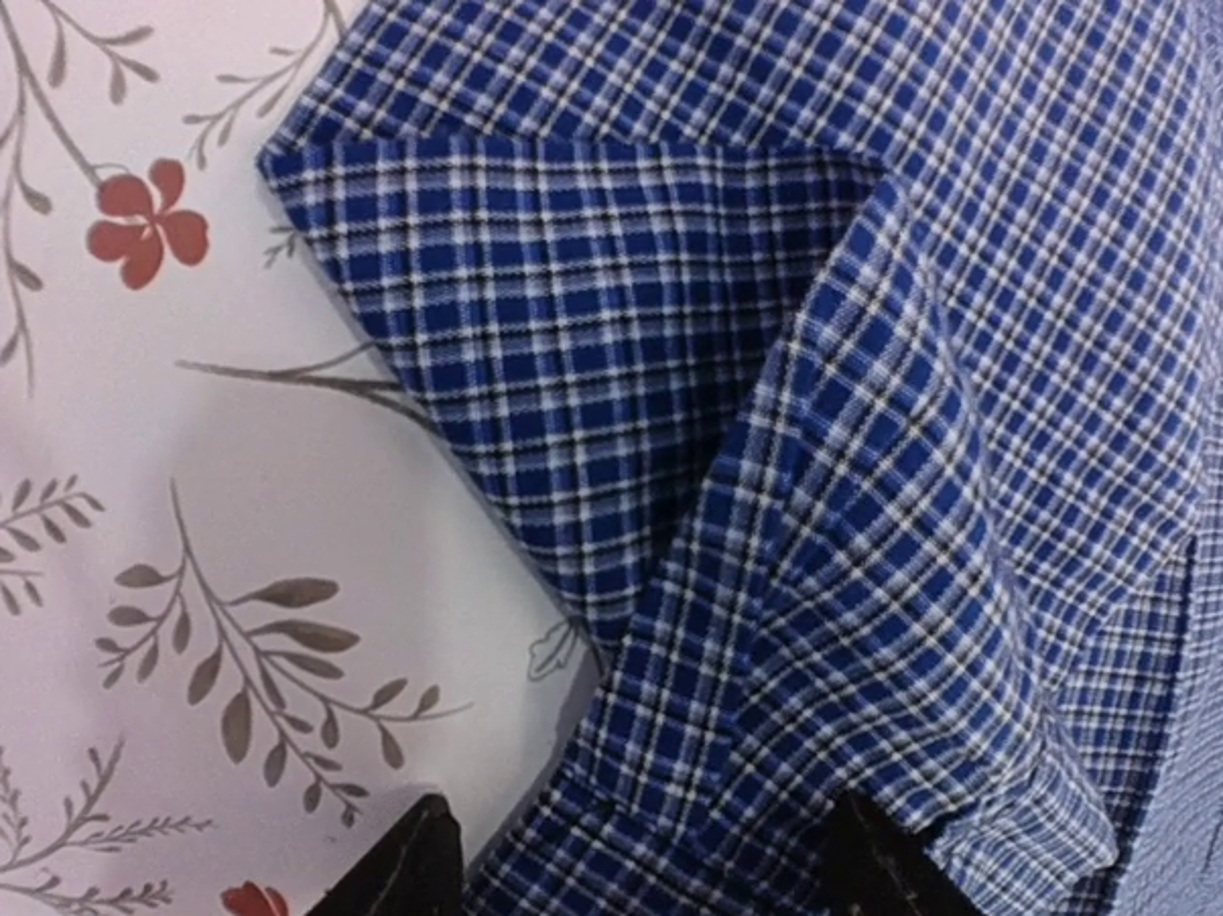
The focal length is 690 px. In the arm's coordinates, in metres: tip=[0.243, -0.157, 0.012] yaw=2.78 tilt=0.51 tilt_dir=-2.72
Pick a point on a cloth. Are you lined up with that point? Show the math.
Cloth: pixel (821, 323)
Where the gripper would land: (643, 828)
Error right in the image ~ 0.016 m
Error up in the image ~ 0.070 m
Image right, in the arm's axes = (cos(yaw), sin(yaw)) = (cos(2.78), sin(2.78)) = (-0.935, 0.354)
Image up, in the arm's axes = (-sin(yaw), cos(yaw)) = (-0.354, -0.935)
Move = error right * image right + error up * image up = 0.016 * (-0.935, 0.354) + 0.070 * (-0.354, -0.935) = (-0.040, -0.060) m
New position = tip + move = (0.243, -0.157) + (-0.040, -0.060) = (0.203, -0.217) m
Length of the move = sqrt((-0.040)**2 + (-0.060)**2) = 0.072 m
Lined up (within 0.02 m)? 0.072 >= 0.02, so no
